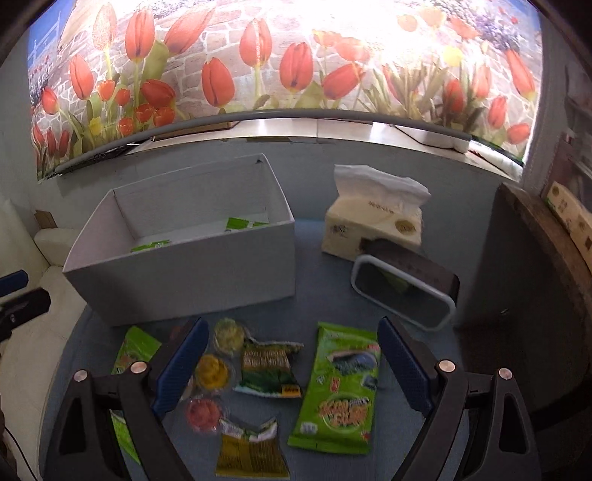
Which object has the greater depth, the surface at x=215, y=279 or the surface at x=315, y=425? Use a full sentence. Checking the surface at x=215, y=279 against the surface at x=315, y=425, the farther from the camera turns out to be the surface at x=215, y=279.
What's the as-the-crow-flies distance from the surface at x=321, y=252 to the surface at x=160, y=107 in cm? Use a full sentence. Going straight from the surface at x=321, y=252 to the surface at x=160, y=107 covers 42.7 centimetres.
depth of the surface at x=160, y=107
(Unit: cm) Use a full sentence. In camera coordinates, the surface at x=160, y=107 has a depth of 35.4 centimetres.
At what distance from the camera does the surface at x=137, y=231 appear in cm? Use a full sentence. From where the picture was taken, the surface at x=137, y=231 is about 37.8 centimetres away.
